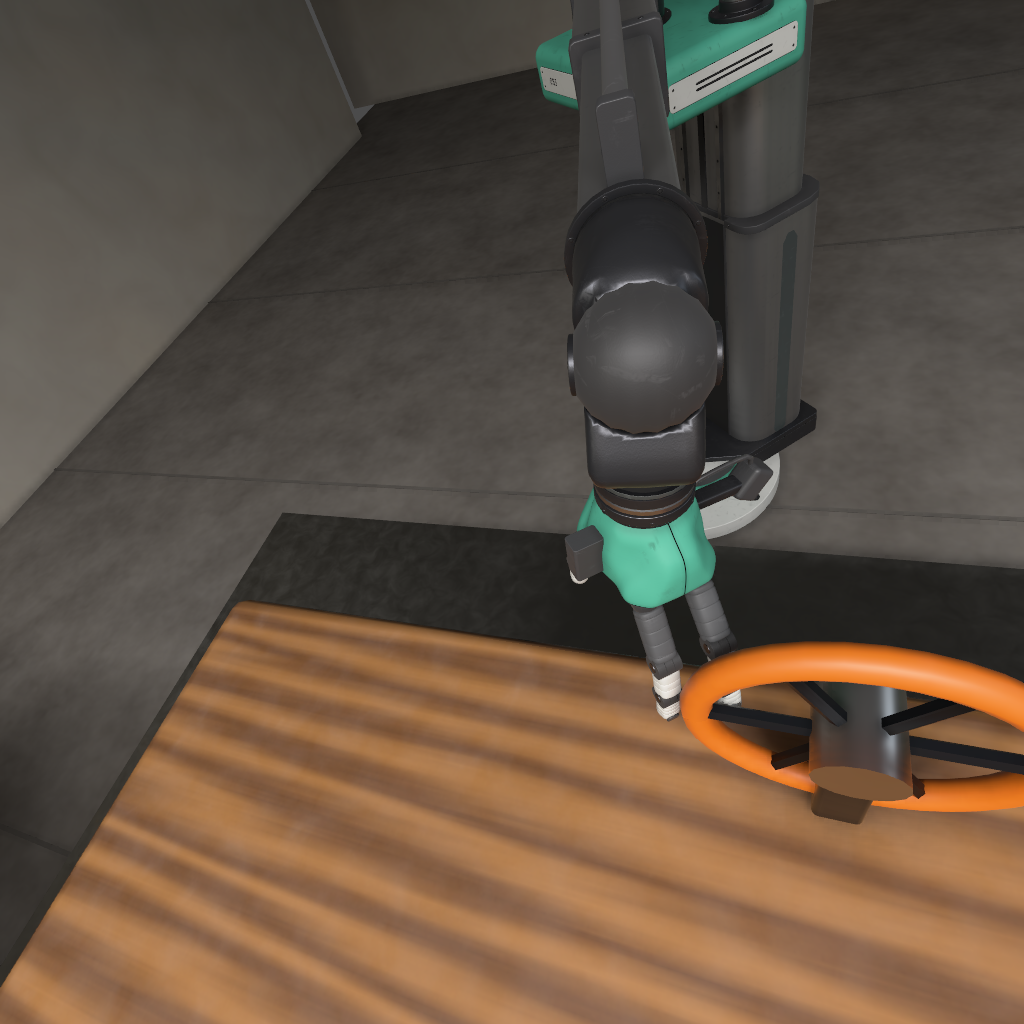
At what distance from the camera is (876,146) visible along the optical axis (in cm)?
267.8

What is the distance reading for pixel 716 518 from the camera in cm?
166.3

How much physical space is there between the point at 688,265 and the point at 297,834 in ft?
1.923

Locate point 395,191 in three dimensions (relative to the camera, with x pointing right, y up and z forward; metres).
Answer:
(-0.702, 1.930, 3.827)

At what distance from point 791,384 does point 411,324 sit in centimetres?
175.2

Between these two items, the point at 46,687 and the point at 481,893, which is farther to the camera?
the point at 46,687

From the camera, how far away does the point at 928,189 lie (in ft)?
7.840

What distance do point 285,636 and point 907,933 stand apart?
64.2 cm

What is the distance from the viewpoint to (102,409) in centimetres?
302.7

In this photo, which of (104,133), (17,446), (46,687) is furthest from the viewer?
(104,133)

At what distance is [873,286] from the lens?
2.133 meters

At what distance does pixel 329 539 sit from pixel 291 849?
1.545m

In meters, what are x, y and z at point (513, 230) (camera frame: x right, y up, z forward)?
(0.007, 1.370, 3.094)

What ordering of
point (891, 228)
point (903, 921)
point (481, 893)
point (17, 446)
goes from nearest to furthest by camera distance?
point (903, 921), point (481, 893), point (891, 228), point (17, 446)

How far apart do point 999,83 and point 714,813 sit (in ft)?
11.811

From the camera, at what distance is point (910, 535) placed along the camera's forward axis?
1536mm

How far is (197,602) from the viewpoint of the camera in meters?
2.061

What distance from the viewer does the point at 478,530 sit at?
1916 mm

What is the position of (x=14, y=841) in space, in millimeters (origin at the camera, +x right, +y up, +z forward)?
(-1315, -871, 1680)

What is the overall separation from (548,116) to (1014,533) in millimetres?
3615

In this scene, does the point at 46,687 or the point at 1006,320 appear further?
the point at 46,687

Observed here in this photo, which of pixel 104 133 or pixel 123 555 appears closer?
pixel 123 555

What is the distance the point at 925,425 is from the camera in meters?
1.724
